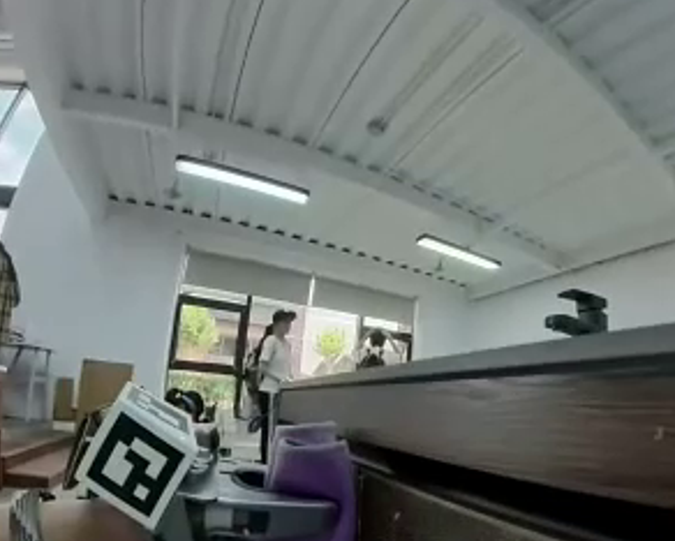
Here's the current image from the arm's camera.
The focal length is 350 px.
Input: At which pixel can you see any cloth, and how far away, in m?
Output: (308,486), 0.24m
